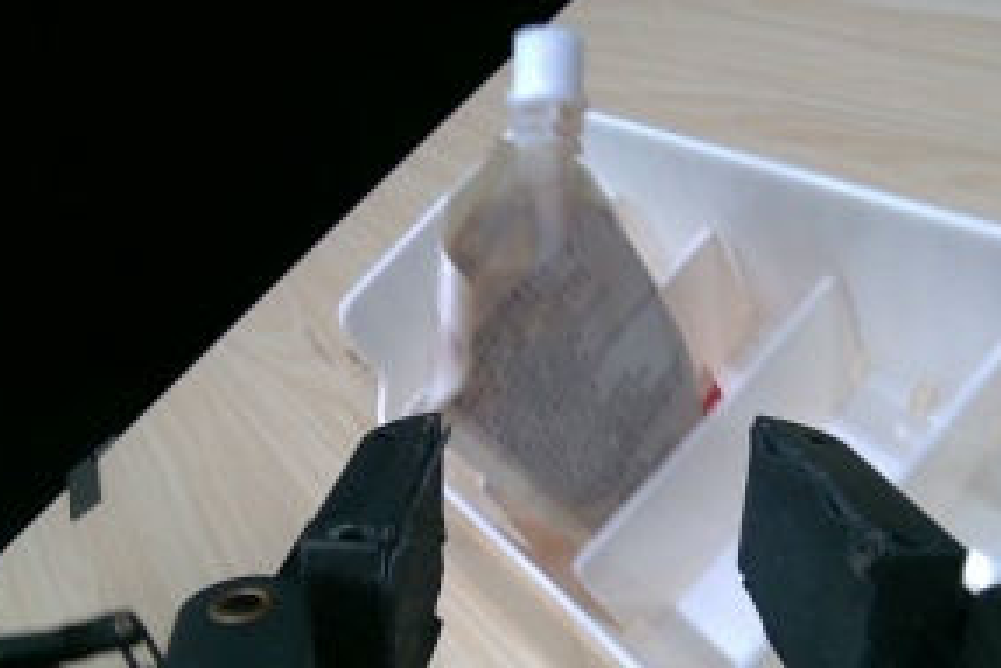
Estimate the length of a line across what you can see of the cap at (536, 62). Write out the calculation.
True size ≈ 1.7 cm
Edge pixels: (512, 62), (582, 62)
Size in pixels = 582 - 512 = 70 px
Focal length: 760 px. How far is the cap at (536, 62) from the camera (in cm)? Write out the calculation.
Depth = focal length × true size / size in pixels = 760 × 1.7 / 70 = 18.5 cm
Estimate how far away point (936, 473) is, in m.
0.209
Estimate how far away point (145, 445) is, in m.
0.474
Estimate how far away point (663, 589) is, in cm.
25.7
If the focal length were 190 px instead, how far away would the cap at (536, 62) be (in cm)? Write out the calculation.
Depth = focal length × true size / size in pixels = 190 × 1.7 / 70 = 4.6 cm
